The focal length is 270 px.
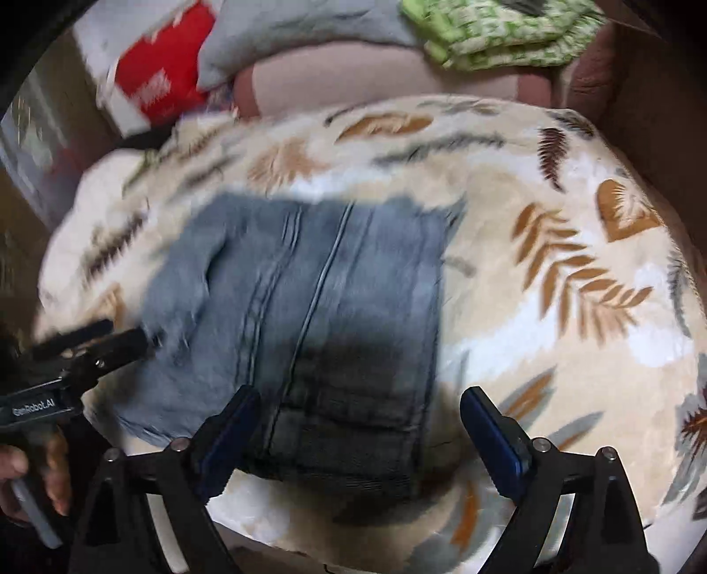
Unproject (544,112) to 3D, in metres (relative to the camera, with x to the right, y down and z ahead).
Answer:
(0.377, -0.403, 0.339)

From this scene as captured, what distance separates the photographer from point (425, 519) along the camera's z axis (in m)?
0.115

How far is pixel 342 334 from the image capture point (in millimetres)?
149

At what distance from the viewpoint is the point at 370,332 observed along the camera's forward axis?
15.0 cm

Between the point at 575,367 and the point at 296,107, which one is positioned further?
the point at 296,107

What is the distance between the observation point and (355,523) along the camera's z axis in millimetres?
121

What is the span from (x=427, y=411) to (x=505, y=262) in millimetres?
120

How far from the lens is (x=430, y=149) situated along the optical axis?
11.24 inches

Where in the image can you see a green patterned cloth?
[499,35]

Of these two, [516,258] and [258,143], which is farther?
[258,143]

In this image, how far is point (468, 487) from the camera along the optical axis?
118mm

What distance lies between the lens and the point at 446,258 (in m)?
0.196

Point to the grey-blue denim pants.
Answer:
[309, 287]

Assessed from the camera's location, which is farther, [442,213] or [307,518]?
[442,213]

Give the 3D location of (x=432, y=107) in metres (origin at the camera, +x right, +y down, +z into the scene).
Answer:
(0.134, -0.367, 0.378)

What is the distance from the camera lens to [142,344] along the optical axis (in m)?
0.126

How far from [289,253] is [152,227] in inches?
12.49

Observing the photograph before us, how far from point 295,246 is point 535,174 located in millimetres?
284

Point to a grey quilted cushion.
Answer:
(287, 35)

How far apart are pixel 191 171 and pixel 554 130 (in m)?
0.664
